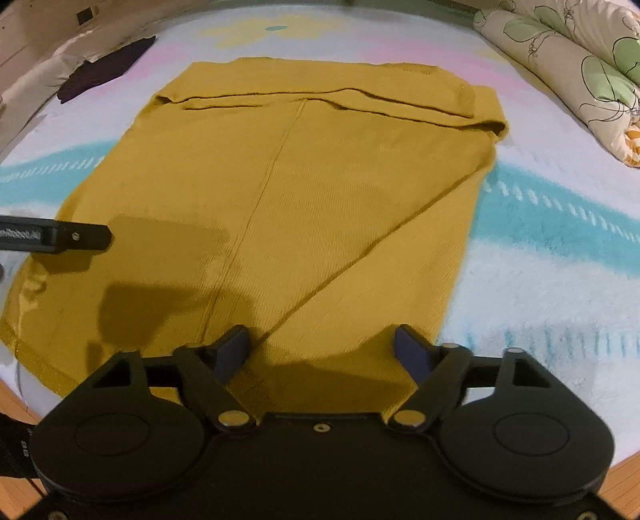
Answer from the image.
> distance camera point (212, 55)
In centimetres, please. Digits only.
38.1
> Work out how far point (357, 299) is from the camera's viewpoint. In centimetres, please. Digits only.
16.3
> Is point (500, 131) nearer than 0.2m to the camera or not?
No.
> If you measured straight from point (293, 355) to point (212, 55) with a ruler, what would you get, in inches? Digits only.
19.4
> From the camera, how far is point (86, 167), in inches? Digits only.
9.2
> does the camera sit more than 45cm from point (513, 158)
No.
